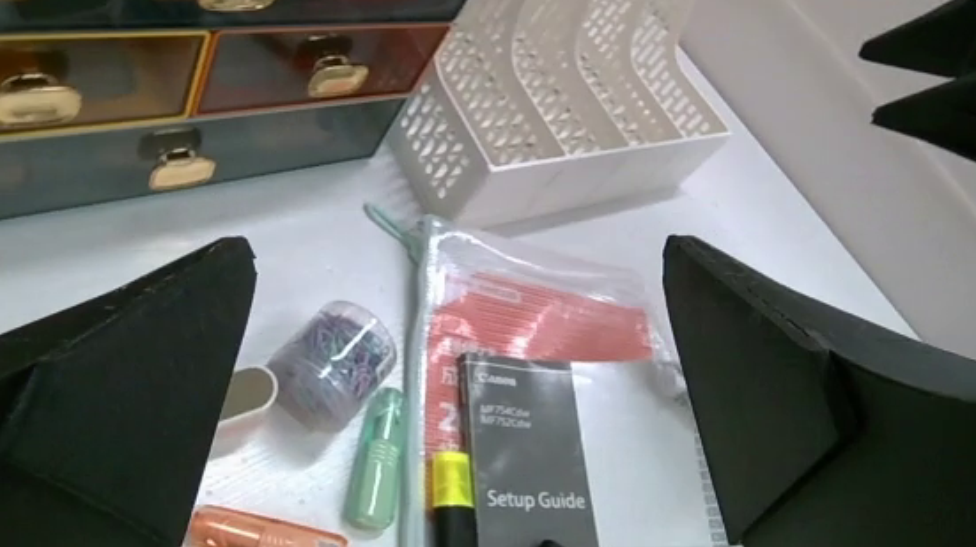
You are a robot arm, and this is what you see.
the green highlighter at (374, 487) lateral displacement (mm):
left: 55
TCP to the green highlighter at (374, 487) along tool axis (mm):
29
